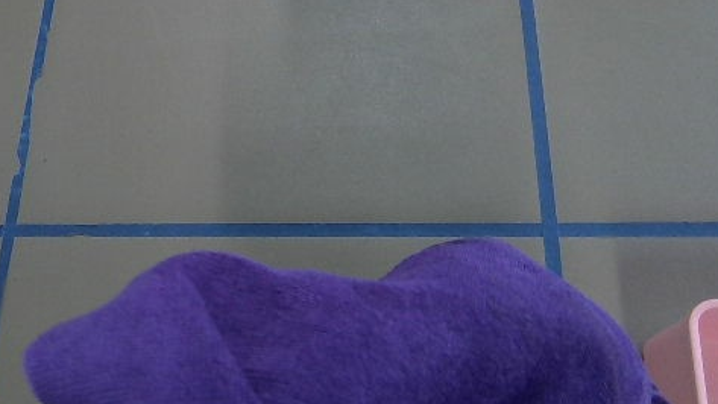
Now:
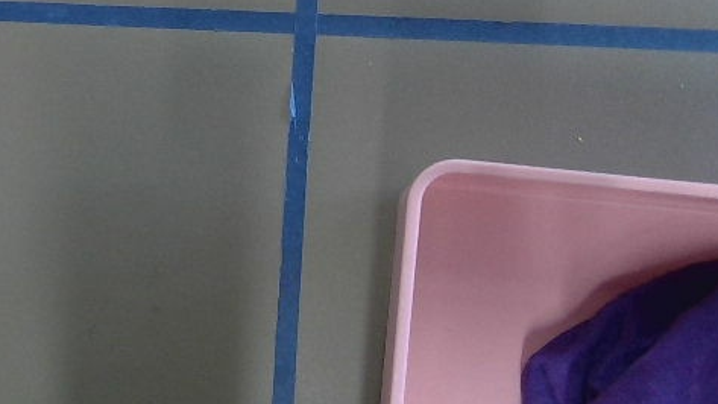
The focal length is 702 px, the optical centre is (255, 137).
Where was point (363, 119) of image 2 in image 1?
[604, 293]
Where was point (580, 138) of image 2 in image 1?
out of view
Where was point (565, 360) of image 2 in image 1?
out of view
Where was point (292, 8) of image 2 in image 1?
[537, 218]
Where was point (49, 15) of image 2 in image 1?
[367, 231]
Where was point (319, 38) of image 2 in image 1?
[562, 240]
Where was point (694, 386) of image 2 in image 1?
out of view
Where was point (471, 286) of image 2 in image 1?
out of view
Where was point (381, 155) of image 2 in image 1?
[622, 319]
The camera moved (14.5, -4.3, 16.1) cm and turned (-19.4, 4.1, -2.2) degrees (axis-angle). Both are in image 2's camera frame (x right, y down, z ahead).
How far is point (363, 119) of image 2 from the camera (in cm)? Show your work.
Same point in image 1: (604, 293)
Lens distortion: small
With the camera's turn undone = (604, 293) rotated by (19.4, -4.1, 2.2) degrees = (536, 63)
Shift in x = 536 - 363 = 173 px
Pixels from centre = 536 - 255 = 281 px
Depth = (focal length * move right - pixels from centre * move ahead) / shift = (702 * 14.5 - 281 * 16.1) / 173 = (10179 - 4524.1) / 173 = 5654.9 / 173 = 32.7 cm
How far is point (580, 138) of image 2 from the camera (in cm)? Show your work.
Same point in image 1: out of view, so can't triangulate
Estimated depth ~ 31.9 cm
